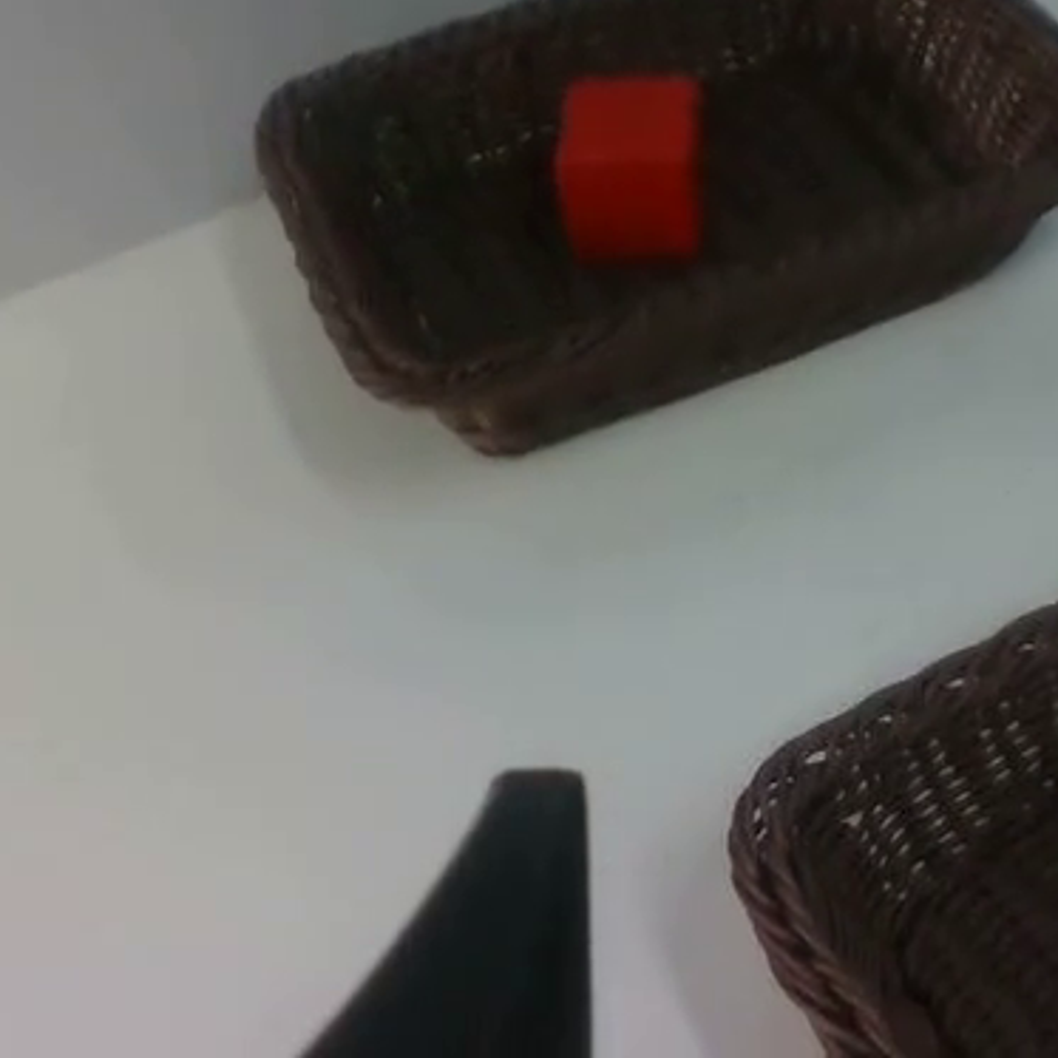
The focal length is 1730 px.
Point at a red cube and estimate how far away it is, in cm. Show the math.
Location: (628, 163)
Edge pixels: (628, 78), (628, 259)
Size in the image = 259 - 78 = 181 px
Actual size ≈ 6.8 cm
Distance from the camera = focal length · actual size / size in the image = 1730 · 6.8 / 181 = 65.0 cm
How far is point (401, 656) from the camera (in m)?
0.581
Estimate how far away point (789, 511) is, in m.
0.605
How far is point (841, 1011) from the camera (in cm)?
8.5
